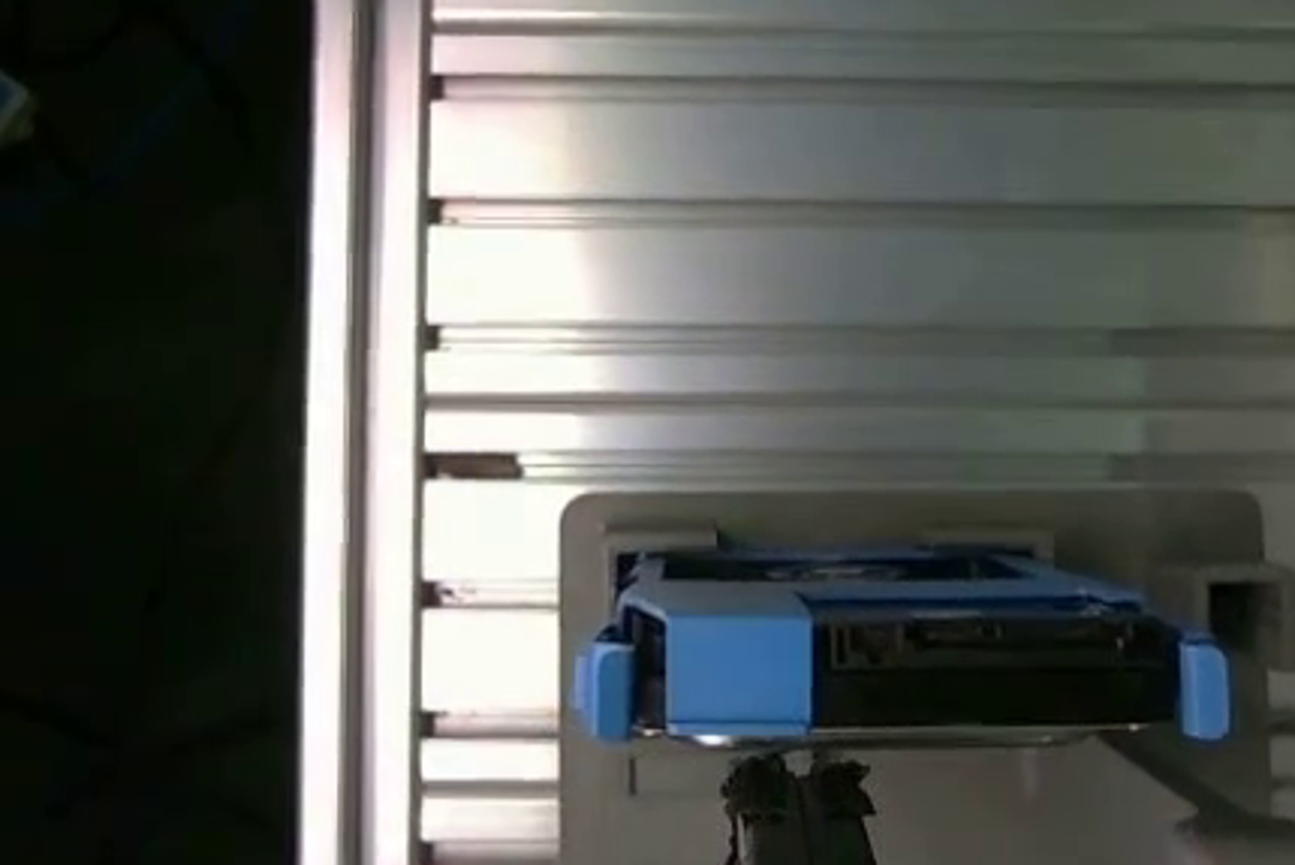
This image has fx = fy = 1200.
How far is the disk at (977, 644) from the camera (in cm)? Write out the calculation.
Real size ~ 11.2 cm
Endpoints: (585, 648), (1214, 643)
Size in the image = sqrt((1214 - 585)**2 + (648 - 643)**2) = 629 px
Distance from the camera = focal length * real size / size in the image = 1200 * 11.2 / 629 = 21.4 cm
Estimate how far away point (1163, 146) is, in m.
0.38
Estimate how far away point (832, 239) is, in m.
0.38
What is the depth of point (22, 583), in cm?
117.1
